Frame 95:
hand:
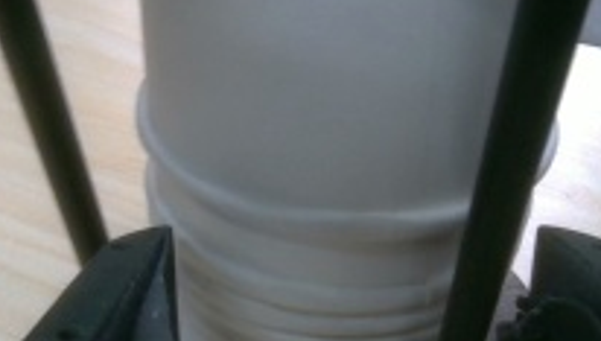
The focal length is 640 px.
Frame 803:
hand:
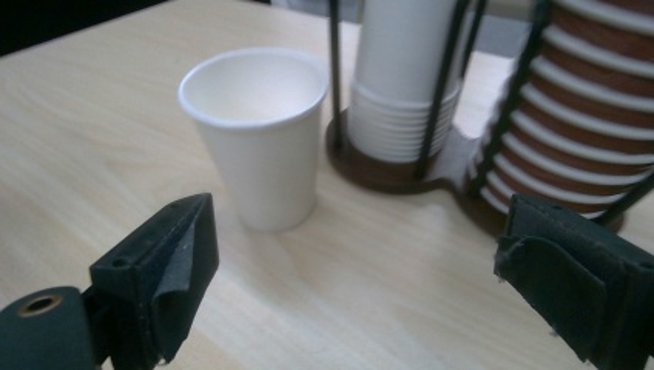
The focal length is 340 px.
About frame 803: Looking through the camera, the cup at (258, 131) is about 14.6cm away.
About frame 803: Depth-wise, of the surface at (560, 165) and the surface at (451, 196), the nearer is the surface at (560, 165).
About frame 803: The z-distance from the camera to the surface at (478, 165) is 20.7cm.
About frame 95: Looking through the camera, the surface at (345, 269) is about 8.1cm away.
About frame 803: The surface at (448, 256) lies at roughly 19.9cm from the camera.
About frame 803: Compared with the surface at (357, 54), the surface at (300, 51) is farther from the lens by 18.4cm.
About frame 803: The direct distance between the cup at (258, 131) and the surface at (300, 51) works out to 28.7cm.
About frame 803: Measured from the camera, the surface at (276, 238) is 21.2cm away.
